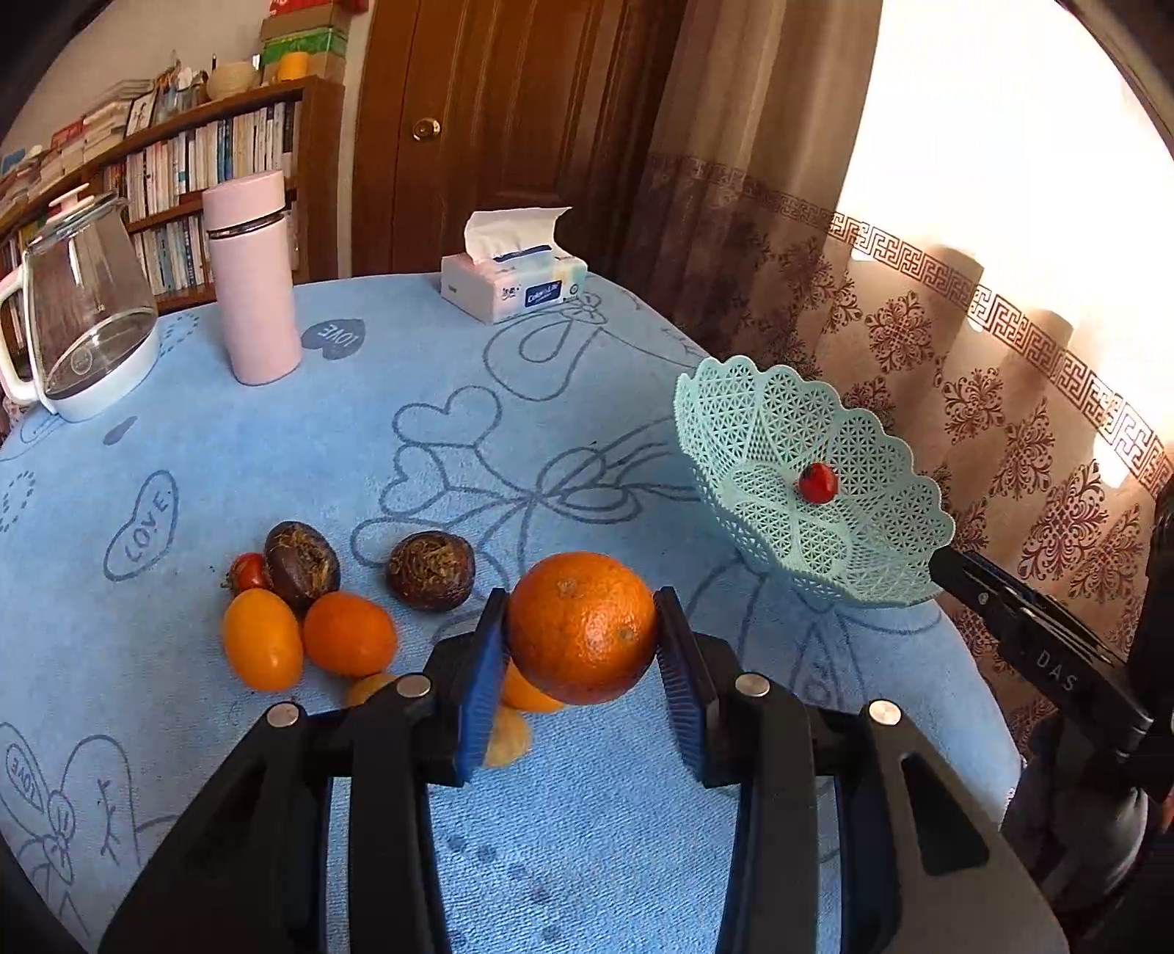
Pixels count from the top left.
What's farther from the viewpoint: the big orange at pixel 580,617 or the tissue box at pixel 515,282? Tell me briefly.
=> Farther: the tissue box
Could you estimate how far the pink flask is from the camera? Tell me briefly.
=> About 188 mm from the camera.
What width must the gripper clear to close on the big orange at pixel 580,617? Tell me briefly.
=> It measures about 34 mm.
